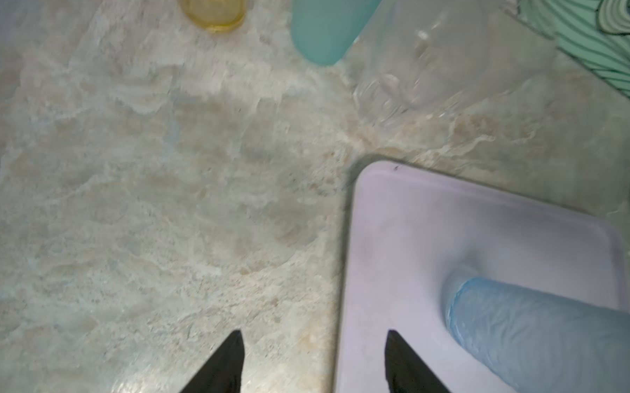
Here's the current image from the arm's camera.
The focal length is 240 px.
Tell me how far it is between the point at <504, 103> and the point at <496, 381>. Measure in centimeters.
about 30.8 centimeters

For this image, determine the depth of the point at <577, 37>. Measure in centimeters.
about 39.3 centimeters

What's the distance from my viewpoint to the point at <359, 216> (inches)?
about 8.8 inches

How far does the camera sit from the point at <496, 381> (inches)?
about 9.1 inches

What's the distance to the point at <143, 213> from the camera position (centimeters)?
about 18.1 centimeters

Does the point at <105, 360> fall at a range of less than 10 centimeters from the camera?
no

